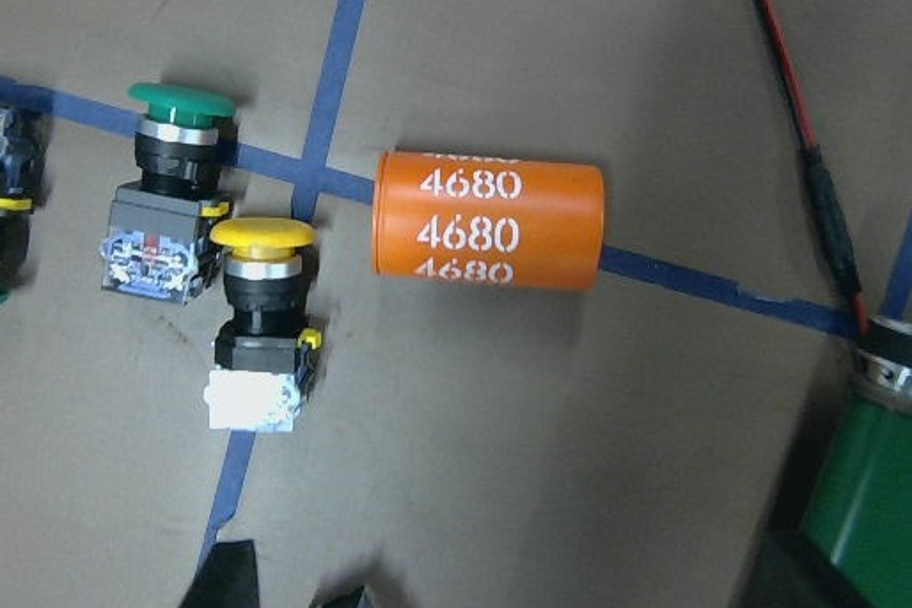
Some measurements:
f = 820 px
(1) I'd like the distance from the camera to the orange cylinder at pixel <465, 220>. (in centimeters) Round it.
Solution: 28
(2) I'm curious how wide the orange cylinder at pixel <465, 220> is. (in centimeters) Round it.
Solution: 4
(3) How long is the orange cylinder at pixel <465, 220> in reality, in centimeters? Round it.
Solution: 8
